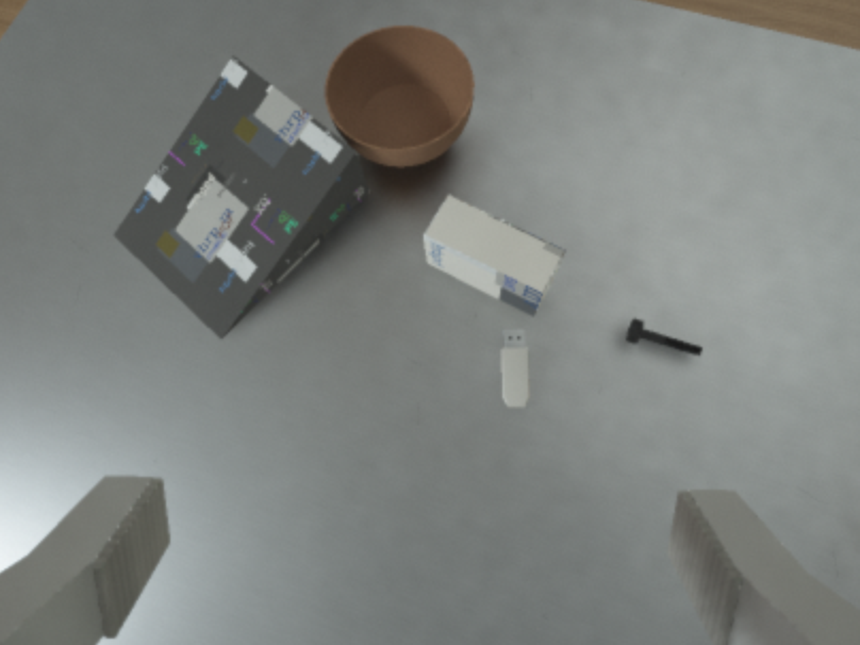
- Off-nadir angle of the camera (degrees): 16
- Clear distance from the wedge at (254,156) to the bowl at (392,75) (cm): 0.6
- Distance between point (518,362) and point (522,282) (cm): 5.3
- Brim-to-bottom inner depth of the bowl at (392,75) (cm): 3.9
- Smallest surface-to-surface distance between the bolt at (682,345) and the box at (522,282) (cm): 5.2
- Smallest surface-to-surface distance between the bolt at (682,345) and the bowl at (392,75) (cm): 15.2
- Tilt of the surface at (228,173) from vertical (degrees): 69
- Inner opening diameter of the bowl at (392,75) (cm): 8.9
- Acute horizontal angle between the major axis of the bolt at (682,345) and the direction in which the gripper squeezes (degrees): 18
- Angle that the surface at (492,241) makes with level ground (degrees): 0
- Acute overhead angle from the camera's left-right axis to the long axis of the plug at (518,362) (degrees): 89
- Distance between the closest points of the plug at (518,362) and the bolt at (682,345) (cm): 5.8
